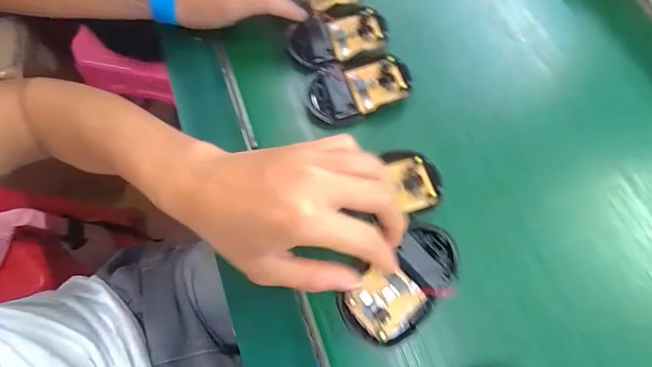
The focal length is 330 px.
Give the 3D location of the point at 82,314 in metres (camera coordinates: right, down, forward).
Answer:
(-0.268, 0.144, 0.363)

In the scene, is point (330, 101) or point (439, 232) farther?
point (330, 101)

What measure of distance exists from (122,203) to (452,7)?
1486 millimetres

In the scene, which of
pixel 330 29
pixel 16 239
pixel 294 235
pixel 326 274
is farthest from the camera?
pixel 16 239

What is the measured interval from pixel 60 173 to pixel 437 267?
1.22 m

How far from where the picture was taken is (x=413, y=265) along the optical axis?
0.24 m

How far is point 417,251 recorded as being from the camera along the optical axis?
24.5 centimetres

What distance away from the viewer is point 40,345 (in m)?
0.30

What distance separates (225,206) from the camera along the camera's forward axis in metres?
0.18

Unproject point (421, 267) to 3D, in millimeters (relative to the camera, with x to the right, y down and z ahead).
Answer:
(70, 62, 240)

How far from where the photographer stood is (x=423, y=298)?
0.24 m

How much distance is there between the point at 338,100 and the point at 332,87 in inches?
0.51

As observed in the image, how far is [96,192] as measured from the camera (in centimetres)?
109.3

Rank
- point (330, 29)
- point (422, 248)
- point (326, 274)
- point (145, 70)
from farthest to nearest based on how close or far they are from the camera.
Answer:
1. point (145, 70)
2. point (330, 29)
3. point (422, 248)
4. point (326, 274)

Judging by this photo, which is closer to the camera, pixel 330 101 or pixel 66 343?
pixel 330 101

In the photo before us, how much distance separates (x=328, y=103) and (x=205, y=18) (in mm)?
139

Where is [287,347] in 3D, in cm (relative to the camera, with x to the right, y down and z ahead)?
(-3.1, 13.3, 26.8)

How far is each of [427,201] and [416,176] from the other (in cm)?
2.2

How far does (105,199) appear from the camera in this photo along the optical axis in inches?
43.28

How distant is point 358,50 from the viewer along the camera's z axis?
307 mm

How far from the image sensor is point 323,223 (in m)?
0.17

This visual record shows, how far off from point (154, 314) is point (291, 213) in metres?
0.32

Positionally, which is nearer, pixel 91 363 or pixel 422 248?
pixel 422 248
